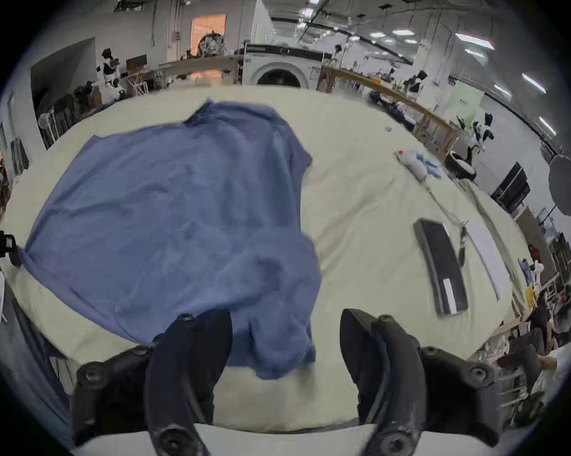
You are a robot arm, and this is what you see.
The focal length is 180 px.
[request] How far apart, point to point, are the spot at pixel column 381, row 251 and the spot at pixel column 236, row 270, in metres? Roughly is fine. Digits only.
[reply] 0.18
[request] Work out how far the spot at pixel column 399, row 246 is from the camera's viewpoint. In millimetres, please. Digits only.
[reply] 225
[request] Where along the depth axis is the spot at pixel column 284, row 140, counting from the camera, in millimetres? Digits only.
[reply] 318
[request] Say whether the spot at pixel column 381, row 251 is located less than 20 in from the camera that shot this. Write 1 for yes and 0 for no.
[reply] 1
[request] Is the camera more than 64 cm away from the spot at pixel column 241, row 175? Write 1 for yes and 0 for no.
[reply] 0
